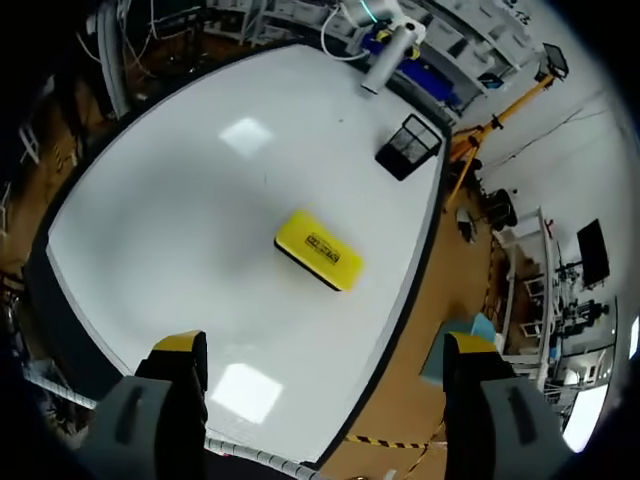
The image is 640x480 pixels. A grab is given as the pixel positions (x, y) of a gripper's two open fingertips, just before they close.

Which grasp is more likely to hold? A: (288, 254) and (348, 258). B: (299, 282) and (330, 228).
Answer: B

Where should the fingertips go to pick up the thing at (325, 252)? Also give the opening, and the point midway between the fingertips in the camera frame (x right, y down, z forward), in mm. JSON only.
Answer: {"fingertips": [[294, 276], [335, 235]], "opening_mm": 80, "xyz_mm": [-11, 12, 268]}

